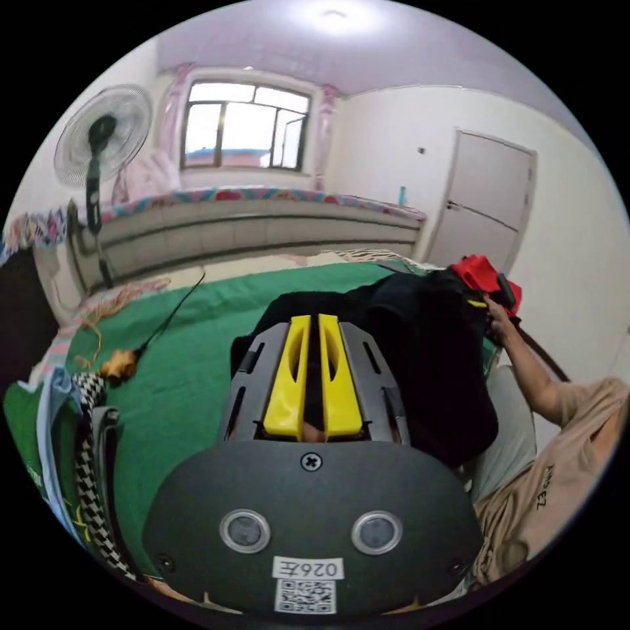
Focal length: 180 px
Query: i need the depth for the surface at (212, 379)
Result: 0.379 meters
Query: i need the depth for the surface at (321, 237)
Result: 1.720 meters
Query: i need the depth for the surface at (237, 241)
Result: 1.306 meters
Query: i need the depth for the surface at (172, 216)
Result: 0.914 meters
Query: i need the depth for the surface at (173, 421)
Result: 0.280 meters
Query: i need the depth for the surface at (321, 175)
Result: 3.296 meters
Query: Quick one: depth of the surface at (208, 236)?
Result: 1.153 meters
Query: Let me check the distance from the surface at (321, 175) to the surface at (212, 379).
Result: 4.433 meters
